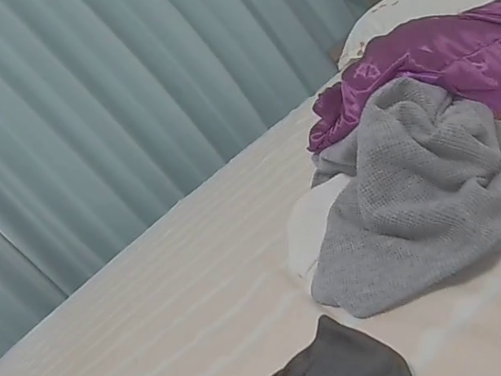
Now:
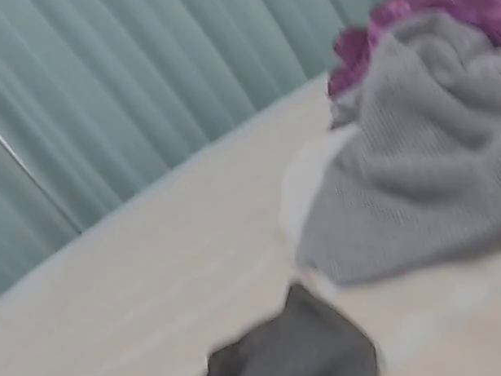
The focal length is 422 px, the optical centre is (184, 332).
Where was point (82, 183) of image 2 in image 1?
[63, 247]
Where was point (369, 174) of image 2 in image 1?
[370, 222]
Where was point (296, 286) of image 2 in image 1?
[325, 320]
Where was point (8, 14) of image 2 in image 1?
out of view
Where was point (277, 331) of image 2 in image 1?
[315, 359]
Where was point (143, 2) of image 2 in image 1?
[105, 68]
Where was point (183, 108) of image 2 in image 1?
[153, 165]
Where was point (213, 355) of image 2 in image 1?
out of view
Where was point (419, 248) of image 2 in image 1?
[421, 277]
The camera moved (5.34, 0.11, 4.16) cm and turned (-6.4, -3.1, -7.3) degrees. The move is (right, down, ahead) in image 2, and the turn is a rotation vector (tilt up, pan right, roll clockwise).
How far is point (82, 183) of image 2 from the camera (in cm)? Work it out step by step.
Match in image 1: (63, 247)
Lens distortion: too large to triangulate
Depth ≈ 146.1 cm
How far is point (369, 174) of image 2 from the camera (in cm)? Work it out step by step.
Match in image 1: (370, 222)
Lens distortion: too large to triangulate
Depth ≈ 22.7 cm
